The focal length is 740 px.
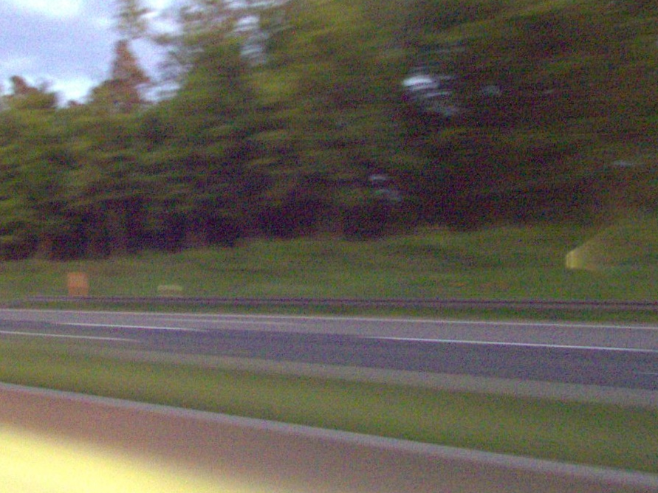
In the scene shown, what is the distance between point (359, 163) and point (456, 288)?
1406 centimetres

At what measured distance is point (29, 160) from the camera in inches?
1885

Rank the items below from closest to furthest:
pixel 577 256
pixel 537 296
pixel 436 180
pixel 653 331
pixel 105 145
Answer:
pixel 653 331, pixel 537 296, pixel 577 256, pixel 436 180, pixel 105 145

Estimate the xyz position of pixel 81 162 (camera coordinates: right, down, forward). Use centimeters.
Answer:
(-1624, -545, 4679)

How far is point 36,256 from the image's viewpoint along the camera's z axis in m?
55.8

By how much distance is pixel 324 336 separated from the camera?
20.3 meters

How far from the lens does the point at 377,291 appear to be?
31936 millimetres

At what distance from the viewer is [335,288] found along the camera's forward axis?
33.5 m

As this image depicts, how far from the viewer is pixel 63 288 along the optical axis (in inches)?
1758

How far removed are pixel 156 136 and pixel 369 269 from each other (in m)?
24.5

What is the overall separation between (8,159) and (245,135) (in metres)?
19.8

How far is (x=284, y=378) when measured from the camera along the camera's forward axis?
1130cm

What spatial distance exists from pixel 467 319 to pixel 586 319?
3885 millimetres

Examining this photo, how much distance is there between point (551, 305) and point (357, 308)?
6.94 meters

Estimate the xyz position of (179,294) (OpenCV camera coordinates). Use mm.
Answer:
(-7825, 2407, 38107)

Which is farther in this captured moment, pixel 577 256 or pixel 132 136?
pixel 132 136

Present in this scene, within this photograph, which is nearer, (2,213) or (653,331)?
(653,331)

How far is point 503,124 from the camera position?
4115 cm

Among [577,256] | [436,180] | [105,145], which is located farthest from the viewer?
[105,145]

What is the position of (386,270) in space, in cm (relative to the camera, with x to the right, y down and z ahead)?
(252, 110, 3538)

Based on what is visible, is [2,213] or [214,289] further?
[2,213]

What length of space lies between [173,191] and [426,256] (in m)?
16.1

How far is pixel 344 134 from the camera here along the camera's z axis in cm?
3658
